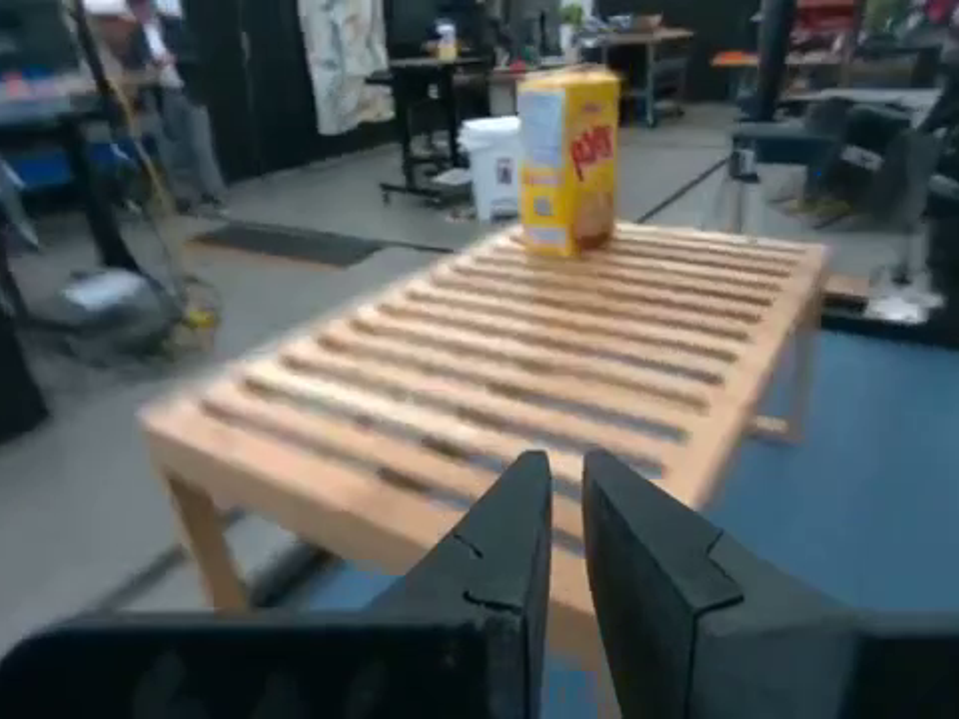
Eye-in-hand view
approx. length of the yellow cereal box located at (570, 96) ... 4.9 inches
